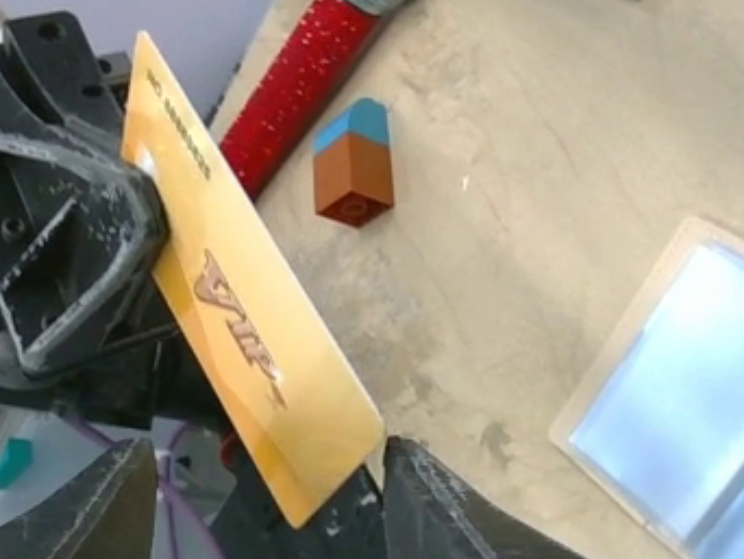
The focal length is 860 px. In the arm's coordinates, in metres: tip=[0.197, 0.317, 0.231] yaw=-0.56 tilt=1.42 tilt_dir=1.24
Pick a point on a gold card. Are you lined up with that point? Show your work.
Gold card: pixel (301, 407)
Spot straight below the gripper: (293, 464)
Error right in the picture: about 0.010 m
Error up in the picture: about 0.006 m
Picture right, in the arm's axes = (cos(yaw), sin(yaw)) = (cos(-0.56), sin(-0.56)) = (0.847, -0.531)
Picture up, in the arm's axes = (-sin(yaw), cos(yaw)) = (0.531, 0.847)
Move = error right * picture right + error up * picture up = 0.010 * (0.847, -0.531) + 0.006 * (0.531, 0.847) = (0.012, 0.000) m
Target = tip + move = (0.197, 0.317) + (0.012, 0.000) = (0.209, 0.317) m
Length of the move = sqrt(0.012^2 + 0.000^2) = 0.012 m
Lined up (within 0.02 m)? 0.012 < 0.02, so yes
